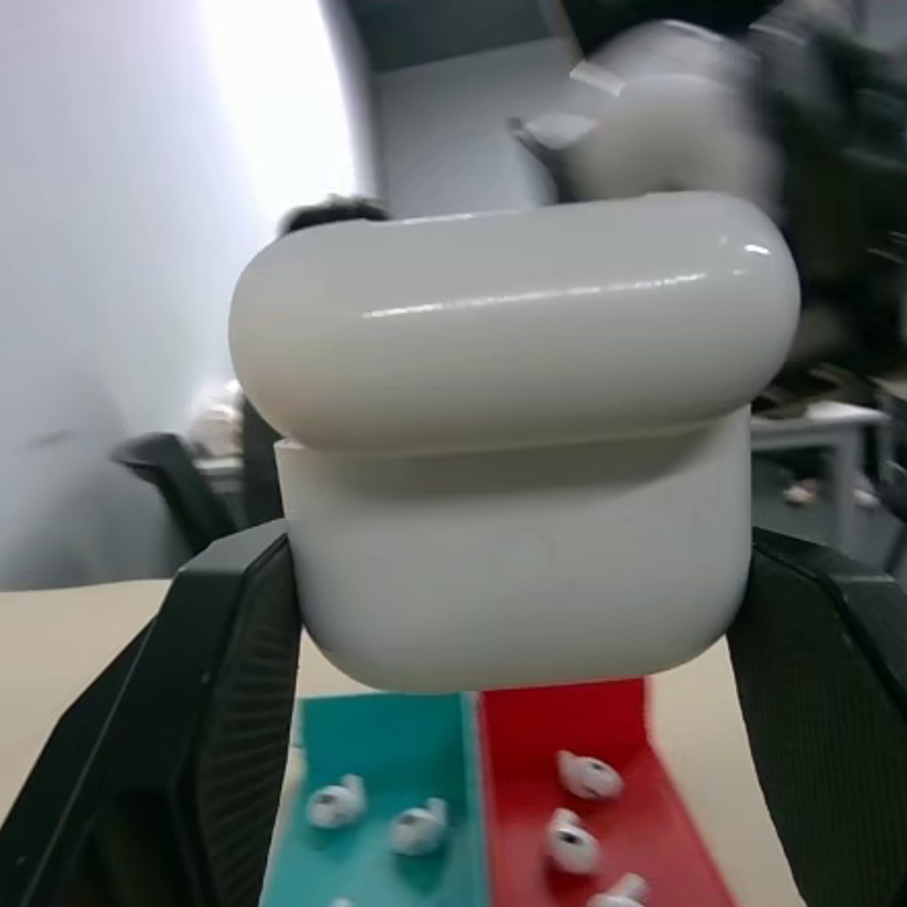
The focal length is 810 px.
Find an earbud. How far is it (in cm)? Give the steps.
Location: (338, 807)
Endpoints: (309, 802), (365, 802)
Size in the image = 365 − 309 = 56 px
Physical size ≈ 2.4 cm
Depth = focal length × physical size ÷ size in the image = 810 × 2.4 ÷ 56 = 34.7 cm
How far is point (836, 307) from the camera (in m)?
0.156
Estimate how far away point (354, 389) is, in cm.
7.4
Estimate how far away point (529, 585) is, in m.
0.086
